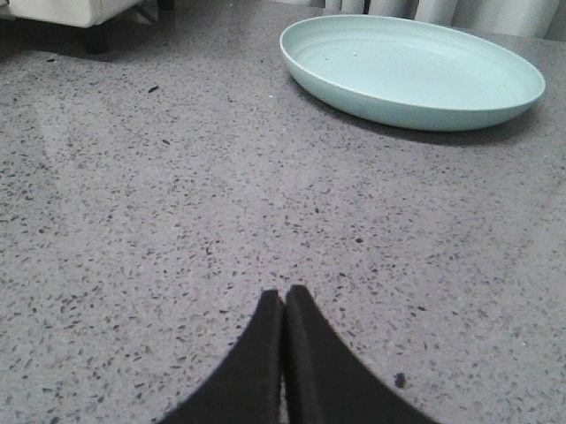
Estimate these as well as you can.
The distance between the lens and the spot at <355, 147> is 272 millimeters.
Of the spot at <180, 106> and the spot at <80, 306>, the camera is farther from the spot at <180, 106>.
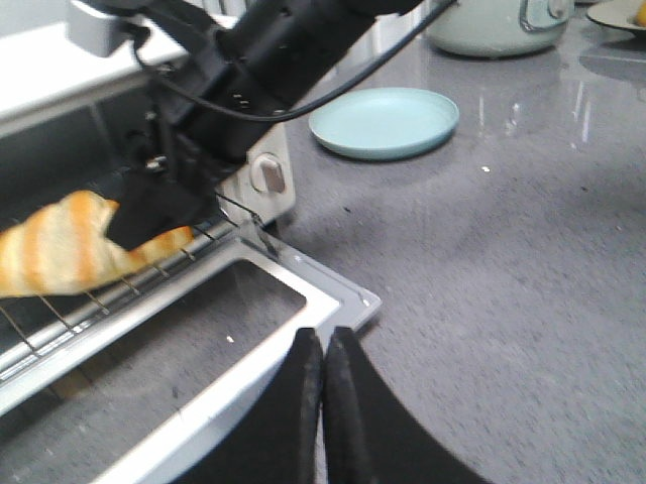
The distance between the lens and the spot at <224, 432> is 295 millimeters.
Of the spot at <172, 195> and the spot at <576, 68>, the camera is farther from the spot at <576, 68>.
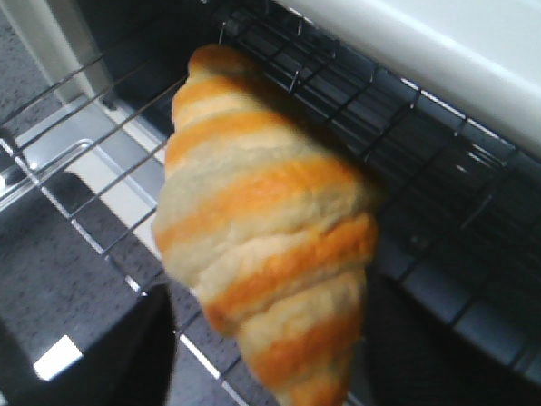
The distance between the lens and the spot at <381, 11> is 76 millimeters.
Of the spot at <38, 253> and the spot at <216, 145>, the camera is farther from the spot at <38, 253>.
